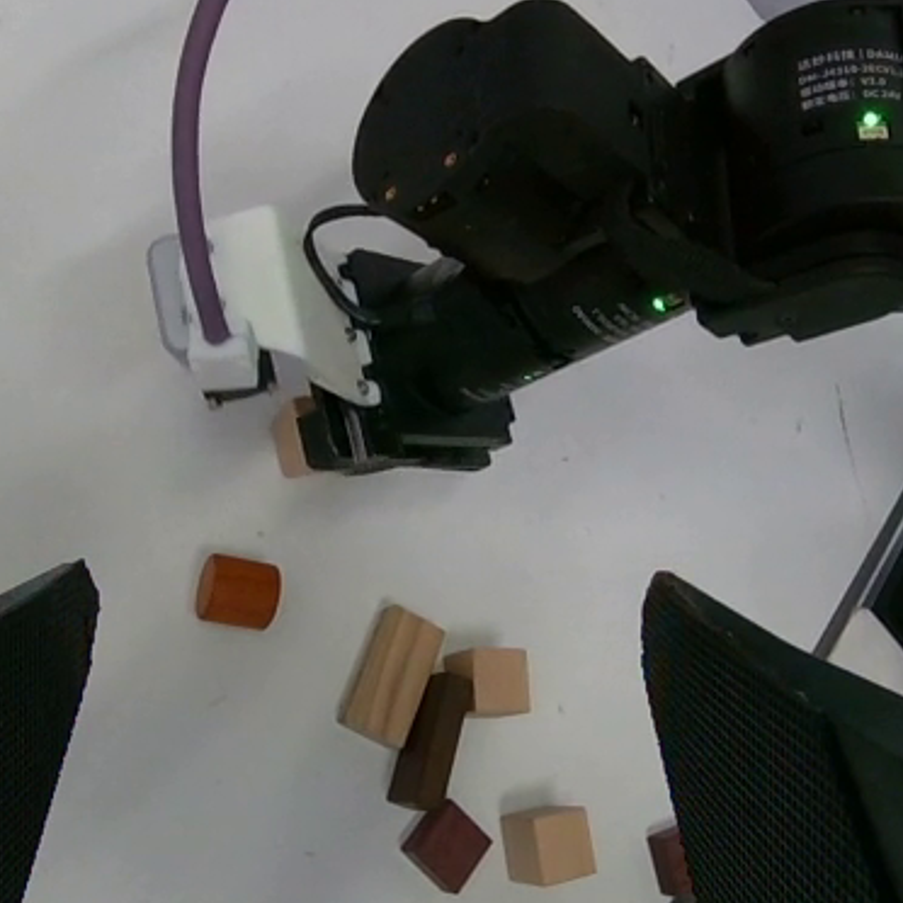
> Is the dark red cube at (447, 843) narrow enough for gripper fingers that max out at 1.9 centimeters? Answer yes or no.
no
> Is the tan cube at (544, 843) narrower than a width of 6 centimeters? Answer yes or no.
yes
